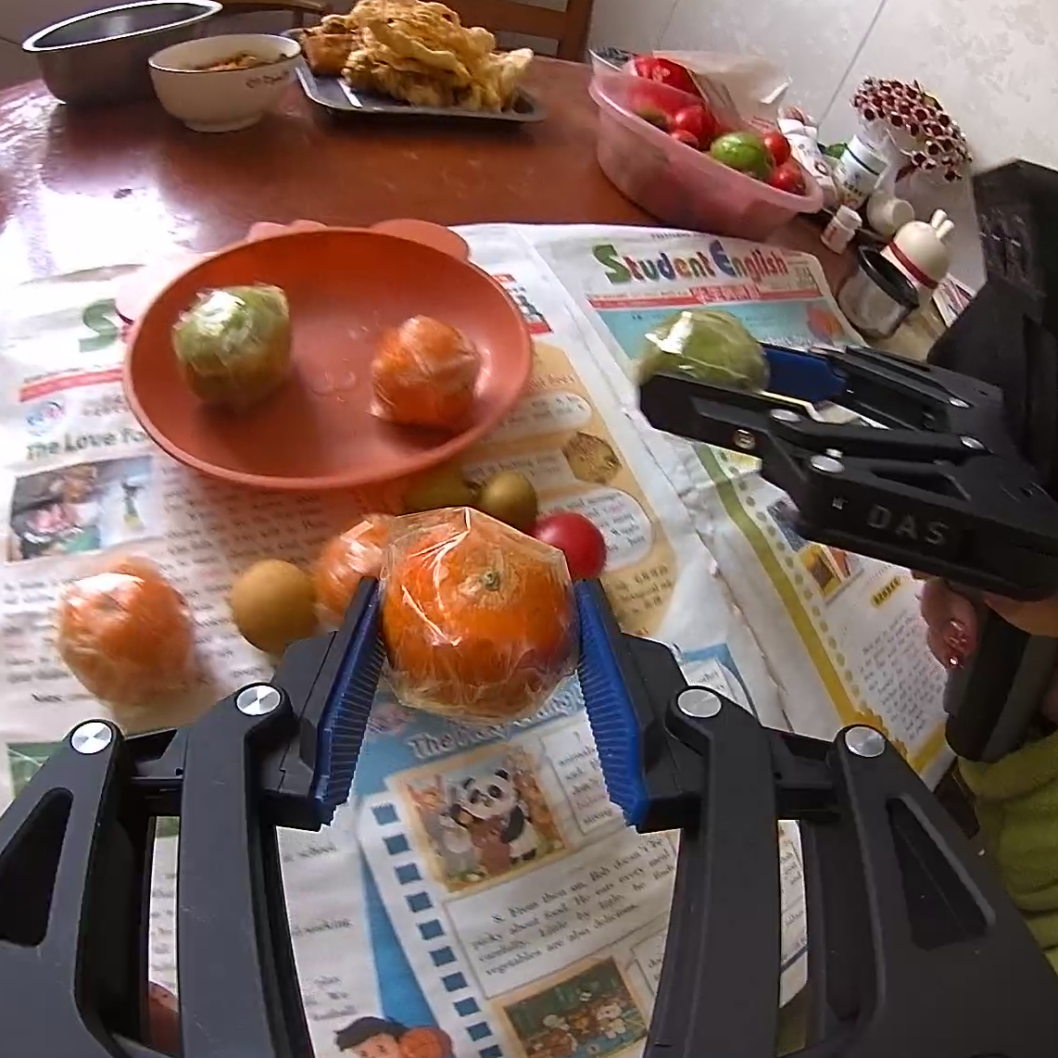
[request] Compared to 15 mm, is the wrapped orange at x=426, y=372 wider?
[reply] yes
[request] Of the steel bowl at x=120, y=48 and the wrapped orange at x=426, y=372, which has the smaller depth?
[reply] the wrapped orange
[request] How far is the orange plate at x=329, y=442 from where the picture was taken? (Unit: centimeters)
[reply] 20.4 cm
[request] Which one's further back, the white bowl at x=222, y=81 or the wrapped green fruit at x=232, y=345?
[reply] the white bowl
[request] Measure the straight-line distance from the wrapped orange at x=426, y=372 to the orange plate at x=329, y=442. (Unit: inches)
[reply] 1.8 in
